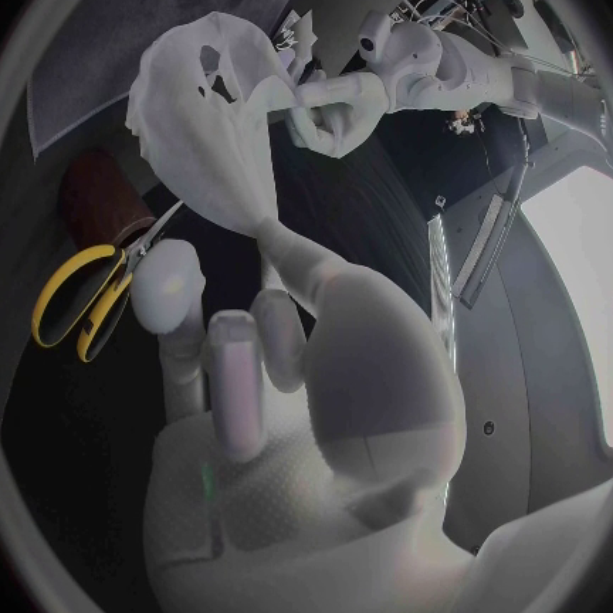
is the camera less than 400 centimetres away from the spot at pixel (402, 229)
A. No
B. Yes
B
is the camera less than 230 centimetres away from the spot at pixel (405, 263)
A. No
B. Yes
B
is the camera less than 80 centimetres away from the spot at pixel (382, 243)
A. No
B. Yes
A
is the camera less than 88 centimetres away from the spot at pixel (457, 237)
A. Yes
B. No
B
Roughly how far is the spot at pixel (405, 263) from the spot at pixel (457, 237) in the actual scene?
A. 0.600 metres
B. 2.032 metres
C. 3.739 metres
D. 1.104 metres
D
